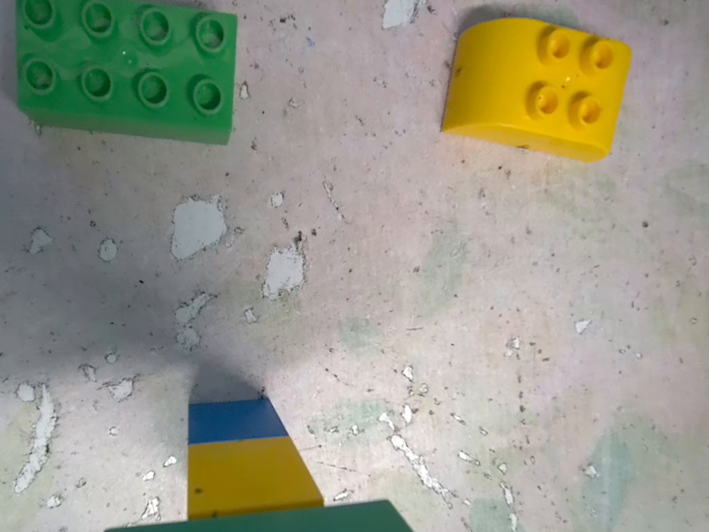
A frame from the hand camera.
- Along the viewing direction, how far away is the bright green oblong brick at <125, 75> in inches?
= 5.3
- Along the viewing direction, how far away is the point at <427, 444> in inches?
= 7.6
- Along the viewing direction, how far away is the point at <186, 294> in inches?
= 6.3
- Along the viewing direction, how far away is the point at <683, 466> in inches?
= 9.2
